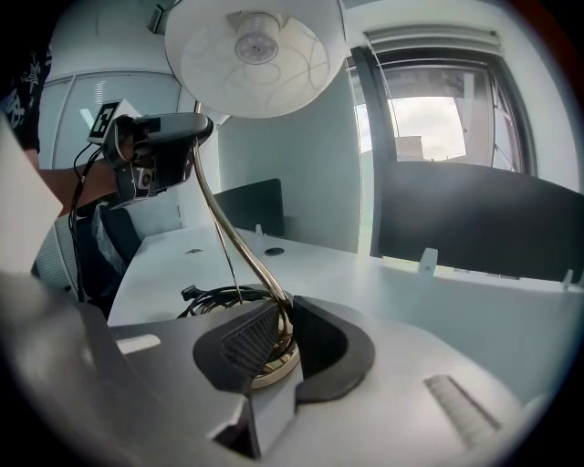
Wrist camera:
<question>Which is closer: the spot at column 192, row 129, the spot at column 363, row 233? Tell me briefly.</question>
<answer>Going with the spot at column 192, row 129.</answer>
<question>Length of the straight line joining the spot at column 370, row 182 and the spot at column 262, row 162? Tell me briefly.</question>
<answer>Close to 61.3 cm.</answer>
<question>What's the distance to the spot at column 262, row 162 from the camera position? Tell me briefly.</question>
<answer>I'd estimate 78.0 cm.</answer>
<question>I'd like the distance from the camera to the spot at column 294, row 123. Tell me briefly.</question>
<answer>Estimated at 58.4 cm.</answer>
